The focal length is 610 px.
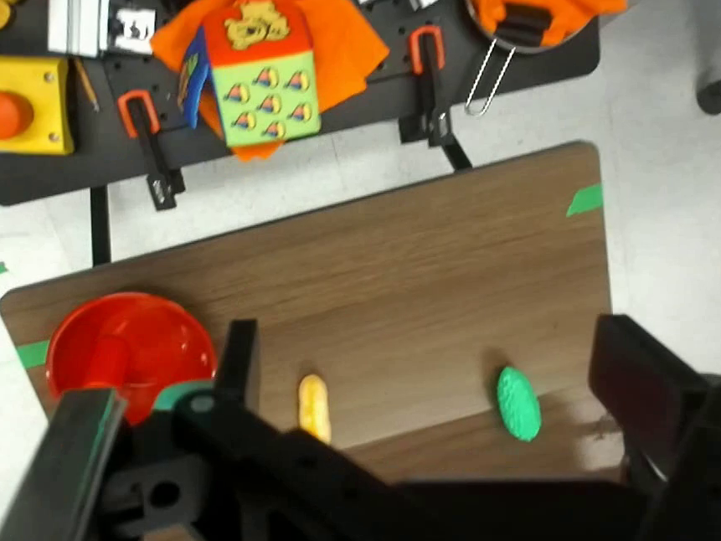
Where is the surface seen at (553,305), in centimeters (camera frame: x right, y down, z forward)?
(21.3, 3.9, 69.8)

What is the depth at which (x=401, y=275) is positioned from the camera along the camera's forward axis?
25.61 inches

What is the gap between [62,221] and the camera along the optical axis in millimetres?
1218

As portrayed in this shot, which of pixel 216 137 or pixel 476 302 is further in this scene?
pixel 476 302

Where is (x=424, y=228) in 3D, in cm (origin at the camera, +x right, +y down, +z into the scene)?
(6.5, -4.4, 64.4)

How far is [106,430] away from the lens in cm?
10.3

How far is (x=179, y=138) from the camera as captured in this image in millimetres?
555

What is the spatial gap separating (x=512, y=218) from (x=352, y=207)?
0.563ft

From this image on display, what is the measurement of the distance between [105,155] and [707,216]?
139.9 cm

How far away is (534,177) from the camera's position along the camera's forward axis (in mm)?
653

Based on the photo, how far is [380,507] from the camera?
8.0 centimetres

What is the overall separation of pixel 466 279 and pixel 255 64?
13.11 inches

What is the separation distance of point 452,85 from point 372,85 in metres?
0.076

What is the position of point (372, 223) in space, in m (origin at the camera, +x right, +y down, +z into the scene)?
(0.011, -0.048, 0.630)

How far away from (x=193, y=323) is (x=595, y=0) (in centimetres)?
46.6

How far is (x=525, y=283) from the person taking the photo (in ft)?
2.246

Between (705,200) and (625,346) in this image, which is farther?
(705,200)

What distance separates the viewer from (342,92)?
56.5 centimetres

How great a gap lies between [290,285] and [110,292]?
180 mm

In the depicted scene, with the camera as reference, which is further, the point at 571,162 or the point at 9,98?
the point at 571,162

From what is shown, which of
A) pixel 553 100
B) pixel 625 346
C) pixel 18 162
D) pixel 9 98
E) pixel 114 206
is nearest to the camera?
pixel 625 346

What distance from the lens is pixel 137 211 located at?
4.077 feet

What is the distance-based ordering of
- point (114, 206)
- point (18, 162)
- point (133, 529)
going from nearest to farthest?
point (133, 529) < point (18, 162) < point (114, 206)
